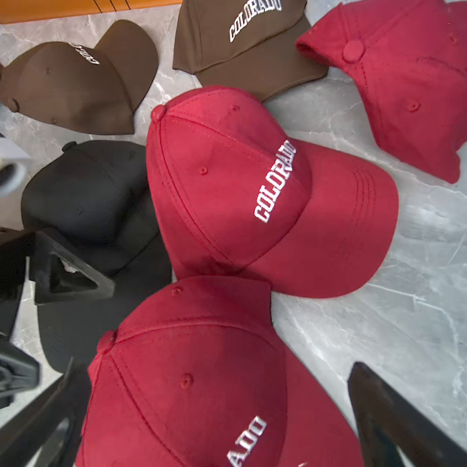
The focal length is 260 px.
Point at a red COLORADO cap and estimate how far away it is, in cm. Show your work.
Pixel: (276, 209)
Opposite edges: (148, 174), (398, 211)
Size in the image = √((398 - 148)² + (211 - 174)²) = 253 px
Actual size ≈ 22.6 cm
Distance from the camera = focal length · actual size / size in the image = 260 · 22.6 / 253 = 23.2 cm
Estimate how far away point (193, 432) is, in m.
0.153
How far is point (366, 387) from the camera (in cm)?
8.5
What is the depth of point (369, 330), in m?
0.230
